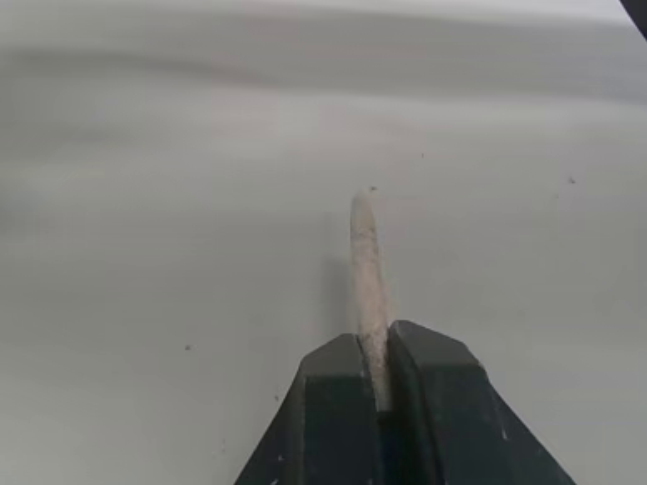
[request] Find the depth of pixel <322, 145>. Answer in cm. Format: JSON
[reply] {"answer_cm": 16.1}
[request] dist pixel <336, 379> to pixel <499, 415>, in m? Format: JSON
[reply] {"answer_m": 0.018}
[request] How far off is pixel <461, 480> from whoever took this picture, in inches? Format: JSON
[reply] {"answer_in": 2.4}
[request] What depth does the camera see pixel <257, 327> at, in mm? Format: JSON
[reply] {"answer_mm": 113}
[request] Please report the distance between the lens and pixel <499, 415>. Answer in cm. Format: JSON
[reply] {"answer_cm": 7.0}
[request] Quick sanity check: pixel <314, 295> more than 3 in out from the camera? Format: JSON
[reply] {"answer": true}
